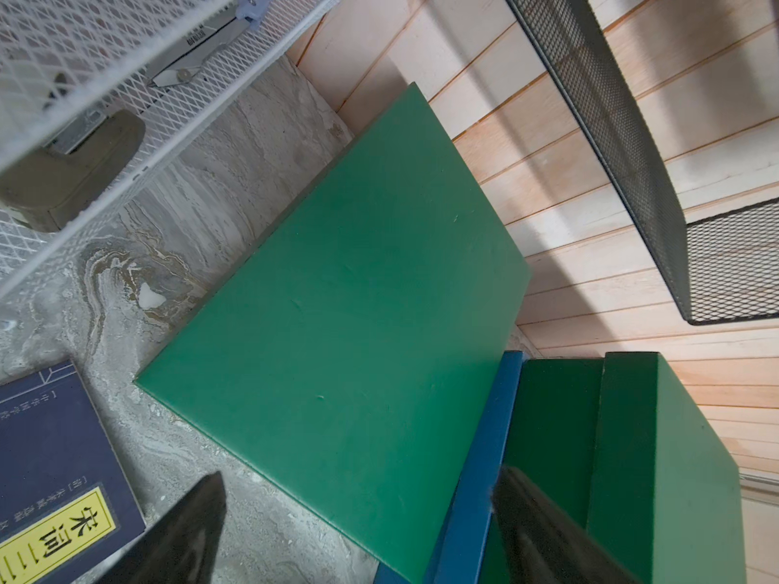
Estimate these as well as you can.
[request] What about the navy book, within 58 centimeters of the jaw tips?
[reply] Yes.
